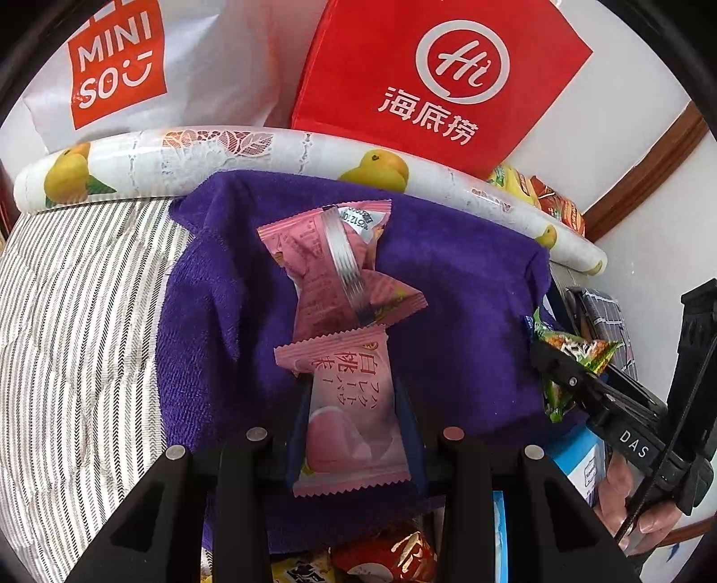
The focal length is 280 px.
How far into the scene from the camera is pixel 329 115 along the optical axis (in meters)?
0.188

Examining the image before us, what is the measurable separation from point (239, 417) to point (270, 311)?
6.5 cm

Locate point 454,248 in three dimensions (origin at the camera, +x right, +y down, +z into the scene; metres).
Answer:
(0.093, -0.058, 0.237)

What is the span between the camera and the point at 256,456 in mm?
69

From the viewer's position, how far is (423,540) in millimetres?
104

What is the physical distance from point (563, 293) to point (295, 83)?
1.452 feet

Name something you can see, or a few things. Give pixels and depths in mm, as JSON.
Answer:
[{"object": "purple towel", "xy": [448, 292], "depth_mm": 216}, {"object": "pink peach snack", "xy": [352, 422], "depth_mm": 101}]

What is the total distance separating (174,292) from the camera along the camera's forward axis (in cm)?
10.3

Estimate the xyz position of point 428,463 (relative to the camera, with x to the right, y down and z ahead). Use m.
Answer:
(0.022, 0.044, 0.069)

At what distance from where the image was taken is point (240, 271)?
0.428 feet

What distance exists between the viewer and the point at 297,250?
13.5cm

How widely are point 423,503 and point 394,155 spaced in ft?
0.731

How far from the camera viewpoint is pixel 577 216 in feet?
1.310

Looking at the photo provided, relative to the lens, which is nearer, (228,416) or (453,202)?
(228,416)

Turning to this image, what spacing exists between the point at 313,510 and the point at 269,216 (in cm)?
16.9

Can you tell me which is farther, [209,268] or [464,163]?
[464,163]

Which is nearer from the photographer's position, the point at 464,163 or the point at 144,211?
the point at 144,211

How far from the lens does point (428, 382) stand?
0.561ft
